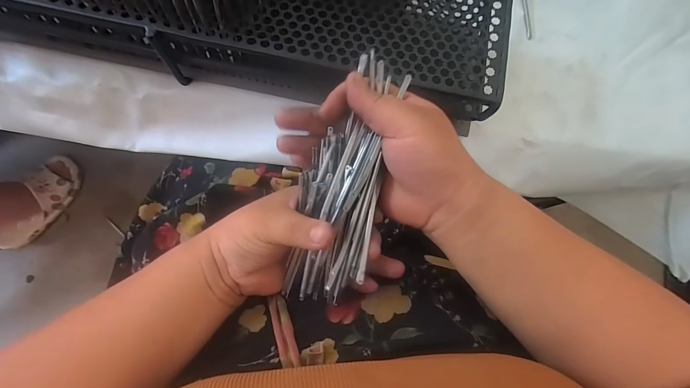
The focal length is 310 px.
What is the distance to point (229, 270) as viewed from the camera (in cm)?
24.0

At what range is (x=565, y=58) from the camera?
15.34 inches

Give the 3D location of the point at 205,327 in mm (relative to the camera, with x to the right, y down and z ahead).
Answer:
(-105, 101, 236)

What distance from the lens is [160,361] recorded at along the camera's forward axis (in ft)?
0.71

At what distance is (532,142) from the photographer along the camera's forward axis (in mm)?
364

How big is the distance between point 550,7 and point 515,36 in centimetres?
6.5

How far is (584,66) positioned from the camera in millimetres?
390

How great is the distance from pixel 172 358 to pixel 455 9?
37.5 cm

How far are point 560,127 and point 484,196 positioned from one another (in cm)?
23.7

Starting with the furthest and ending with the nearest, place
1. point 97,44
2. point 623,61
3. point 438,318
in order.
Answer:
point 623,61 > point 97,44 > point 438,318

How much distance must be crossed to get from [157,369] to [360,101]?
0.747ft

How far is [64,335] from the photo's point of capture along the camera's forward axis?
0.20 metres

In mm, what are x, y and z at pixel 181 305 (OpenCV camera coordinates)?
(-117, 80, 225)

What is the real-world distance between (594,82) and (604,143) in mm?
76

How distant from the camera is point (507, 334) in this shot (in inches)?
9.97

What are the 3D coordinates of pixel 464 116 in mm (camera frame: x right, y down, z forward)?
(122, -79, 320)

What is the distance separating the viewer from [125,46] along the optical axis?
0.32 metres

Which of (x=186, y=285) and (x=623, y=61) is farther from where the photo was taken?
(x=623, y=61)

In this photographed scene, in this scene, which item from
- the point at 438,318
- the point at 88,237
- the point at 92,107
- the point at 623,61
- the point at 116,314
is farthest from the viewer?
the point at 88,237

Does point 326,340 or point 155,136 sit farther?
point 155,136

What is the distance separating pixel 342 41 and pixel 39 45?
1.058 ft

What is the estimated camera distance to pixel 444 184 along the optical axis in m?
0.21

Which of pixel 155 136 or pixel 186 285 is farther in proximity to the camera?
pixel 155 136
